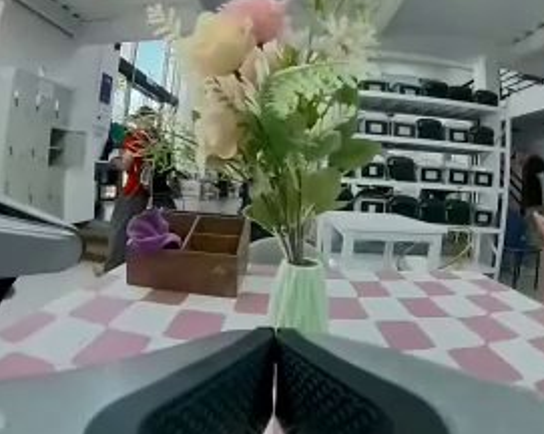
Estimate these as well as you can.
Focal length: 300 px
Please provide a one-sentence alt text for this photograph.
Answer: A pale green vase of flowers stands on a pink and white checked tablecloth, with a wooden box behind it and shelves in the background.
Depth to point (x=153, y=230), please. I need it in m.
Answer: 0.49 m.
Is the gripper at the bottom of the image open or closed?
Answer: It appears closed.
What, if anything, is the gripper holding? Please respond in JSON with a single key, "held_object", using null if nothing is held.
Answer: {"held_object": null}
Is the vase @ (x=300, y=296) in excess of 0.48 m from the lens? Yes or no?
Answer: No.
